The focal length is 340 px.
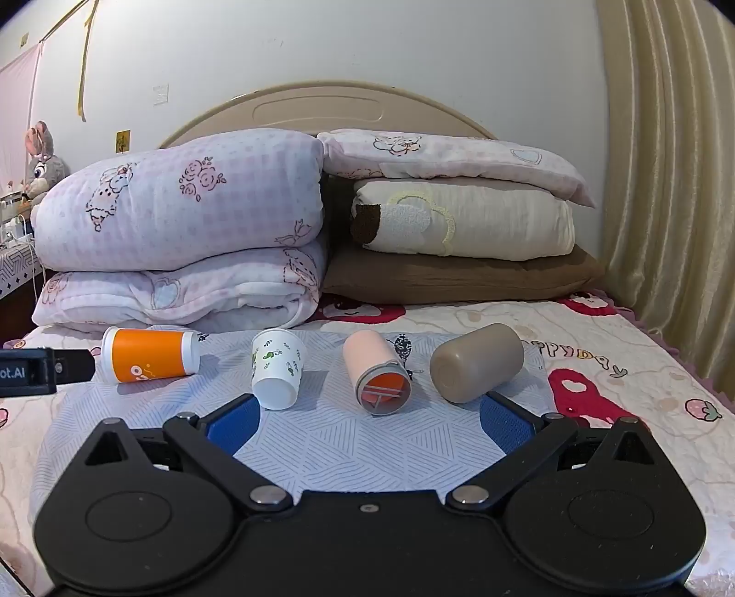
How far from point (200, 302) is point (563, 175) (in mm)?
781

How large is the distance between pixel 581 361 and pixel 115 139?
1629mm

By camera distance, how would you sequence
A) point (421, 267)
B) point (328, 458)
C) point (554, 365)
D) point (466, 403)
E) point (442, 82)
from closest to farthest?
point (328, 458), point (466, 403), point (554, 365), point (421, 267), point (442, 82)

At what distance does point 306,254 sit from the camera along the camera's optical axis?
0.65 metres

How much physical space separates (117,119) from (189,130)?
435mm

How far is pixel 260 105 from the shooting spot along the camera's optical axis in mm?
878

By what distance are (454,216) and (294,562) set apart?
65.4cm

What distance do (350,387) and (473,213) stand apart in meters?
0.42

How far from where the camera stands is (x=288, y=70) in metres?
0.89

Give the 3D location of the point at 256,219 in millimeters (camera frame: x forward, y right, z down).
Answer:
(515, -183, -163)

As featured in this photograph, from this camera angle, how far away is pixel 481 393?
0.38 meters

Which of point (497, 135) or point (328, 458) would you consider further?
point (497, 135)

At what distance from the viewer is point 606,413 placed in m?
0.39

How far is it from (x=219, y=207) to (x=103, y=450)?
1.647 feet

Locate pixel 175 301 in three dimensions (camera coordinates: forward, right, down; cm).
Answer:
(53.9, -34.6, -3.4)

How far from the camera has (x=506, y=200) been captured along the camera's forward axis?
63.3 cm

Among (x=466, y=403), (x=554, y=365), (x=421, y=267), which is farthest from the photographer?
(x=421, y=267)

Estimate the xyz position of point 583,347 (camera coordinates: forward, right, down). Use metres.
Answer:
(0.546, 0.396, 0.050)

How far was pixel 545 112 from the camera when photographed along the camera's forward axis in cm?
95.5

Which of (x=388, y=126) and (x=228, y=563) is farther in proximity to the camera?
(x=388, y=126)

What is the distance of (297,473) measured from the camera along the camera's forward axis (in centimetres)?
29.8

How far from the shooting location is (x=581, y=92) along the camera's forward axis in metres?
0.91

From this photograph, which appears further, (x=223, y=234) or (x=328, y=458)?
(x=223, y=234)
